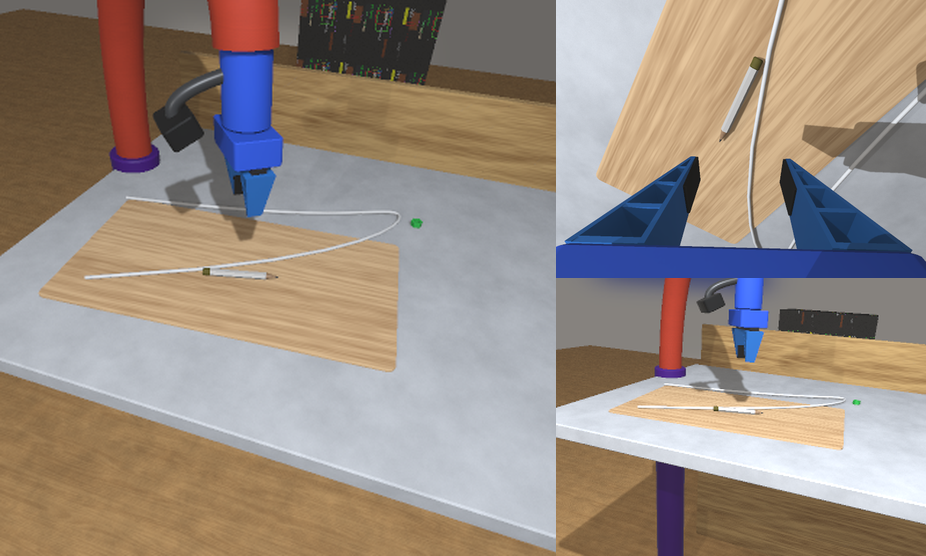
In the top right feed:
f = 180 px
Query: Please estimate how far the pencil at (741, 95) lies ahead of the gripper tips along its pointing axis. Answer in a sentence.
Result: Along where the gripper points, the separation between its tips and the pencil at (741, 95) is 3.9 inches.
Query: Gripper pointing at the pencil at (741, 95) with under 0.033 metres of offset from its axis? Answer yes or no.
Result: yes
